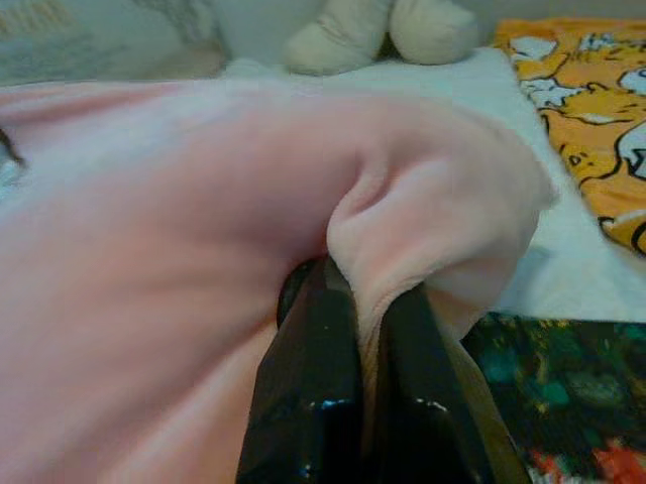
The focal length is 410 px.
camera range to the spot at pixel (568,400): 243 millimetres
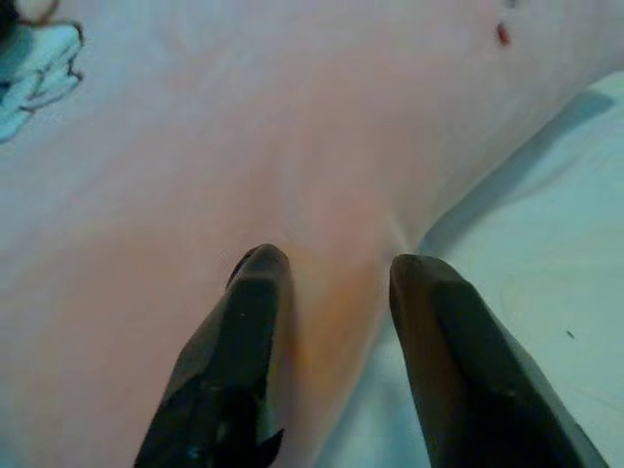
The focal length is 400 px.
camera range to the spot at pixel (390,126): 139 millimetres
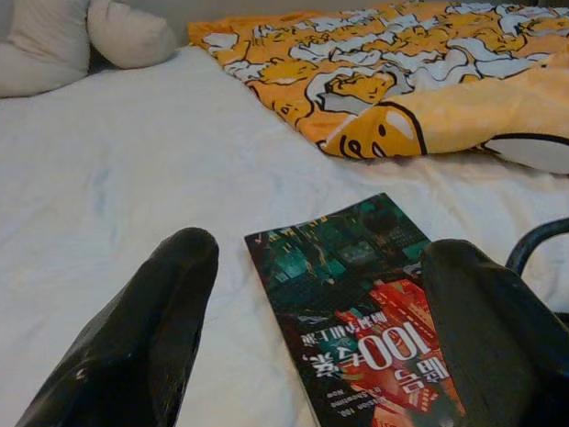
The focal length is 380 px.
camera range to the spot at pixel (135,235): 380 millimetres
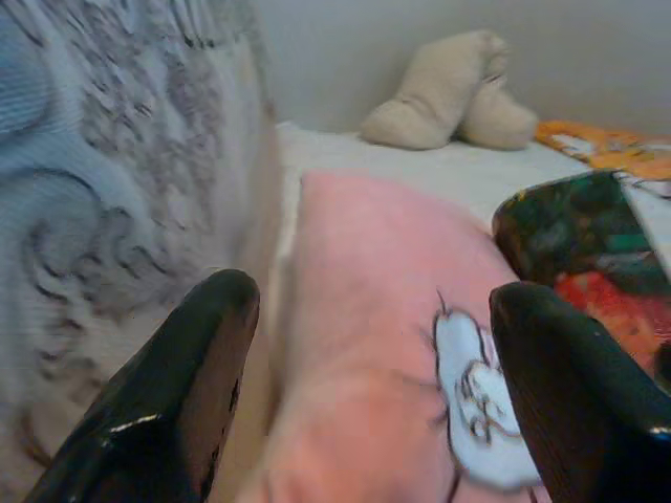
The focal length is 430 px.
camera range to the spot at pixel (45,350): 98 millimetres
